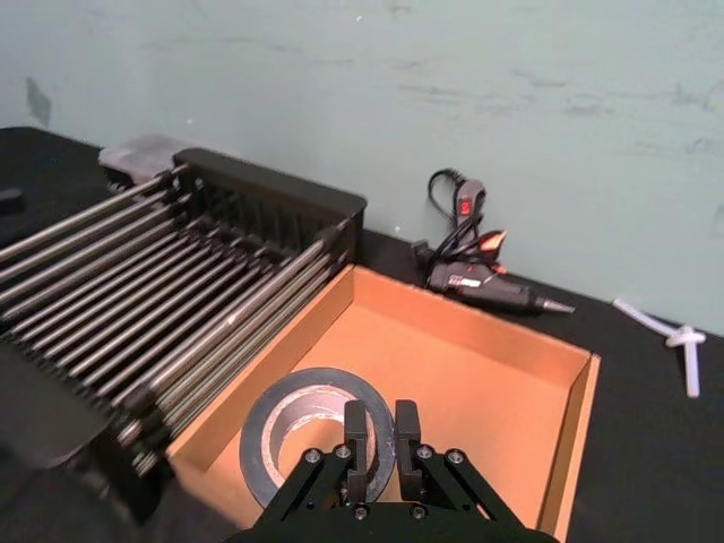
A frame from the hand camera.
Are the camera and the silver tape at (307, 436) separated by more than 700 millimeters? (yes/no) no
Find the depth of the spot at (279, 203). (in millimeters) 397 millimeters
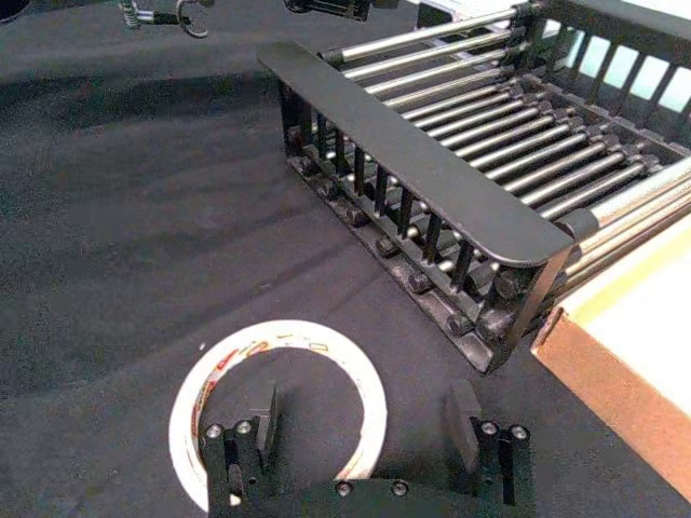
Are the camera and the spot at (208, 144) separated by more than 200 millimeters? (yes/no) yes
Find the depth of the spot at (663, 343). (in millimeters) 215 millimeters
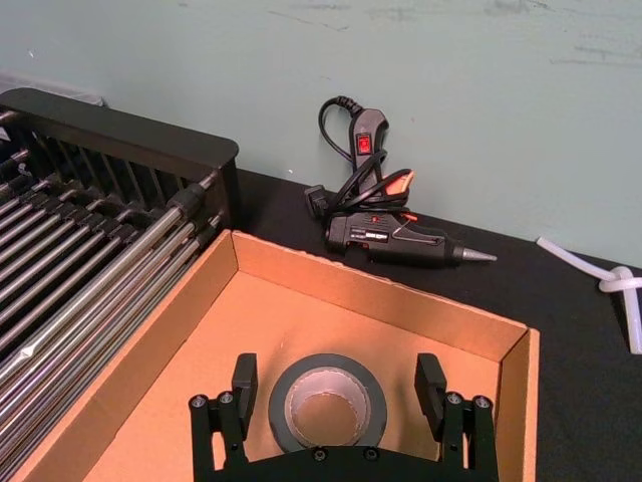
Are the camera and the black glue gun at (386, 236) separated by more than 690 millimeters? (yes/no) no
Find the depth of the spot at (213, 100). (in millimeters) 347 millimeters
